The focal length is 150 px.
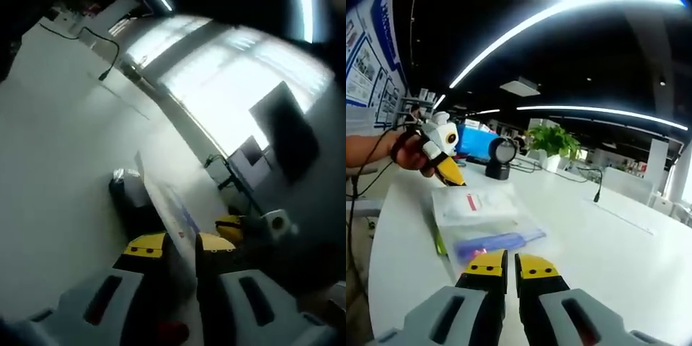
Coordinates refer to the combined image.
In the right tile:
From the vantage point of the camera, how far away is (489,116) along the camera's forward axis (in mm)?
5589

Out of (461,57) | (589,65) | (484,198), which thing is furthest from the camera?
(461,57)

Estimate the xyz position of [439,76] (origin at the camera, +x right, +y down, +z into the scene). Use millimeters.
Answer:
(-2643, -3308, 3889)

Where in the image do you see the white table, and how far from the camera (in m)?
[624,252], 0.200 m

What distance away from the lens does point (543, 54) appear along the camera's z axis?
2299mm

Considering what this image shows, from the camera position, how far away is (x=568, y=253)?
189 mm

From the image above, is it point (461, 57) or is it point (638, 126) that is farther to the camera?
point (638, 126)

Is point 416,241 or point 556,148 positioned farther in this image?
point 556,148

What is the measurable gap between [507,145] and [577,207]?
286 millimetres

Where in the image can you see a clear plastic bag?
(487,219)

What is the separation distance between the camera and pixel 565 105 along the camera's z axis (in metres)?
4.044

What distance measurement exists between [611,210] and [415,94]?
661.3cm

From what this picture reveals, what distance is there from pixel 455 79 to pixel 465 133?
4683 millimetres

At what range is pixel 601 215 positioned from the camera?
0.371 meters

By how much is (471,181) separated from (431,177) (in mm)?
108

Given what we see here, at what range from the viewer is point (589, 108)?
363.6 cm

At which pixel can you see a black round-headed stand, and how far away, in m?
(501, 155), 0.486 m

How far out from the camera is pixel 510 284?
120mm

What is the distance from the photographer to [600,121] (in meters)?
4.223

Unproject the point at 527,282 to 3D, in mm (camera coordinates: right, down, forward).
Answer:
(5, 57, 65)

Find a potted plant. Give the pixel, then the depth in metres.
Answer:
(552, 141), 0.934 metres
